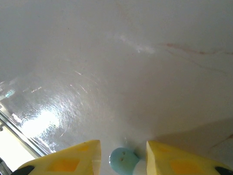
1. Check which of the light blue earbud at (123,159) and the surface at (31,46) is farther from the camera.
surface at (31,46)
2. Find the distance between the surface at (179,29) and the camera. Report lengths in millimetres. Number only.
57
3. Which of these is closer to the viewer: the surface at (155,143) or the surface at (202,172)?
surface at (202,172)
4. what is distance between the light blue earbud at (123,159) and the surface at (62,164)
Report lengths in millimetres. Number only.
35
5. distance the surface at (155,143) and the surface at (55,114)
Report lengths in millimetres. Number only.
104
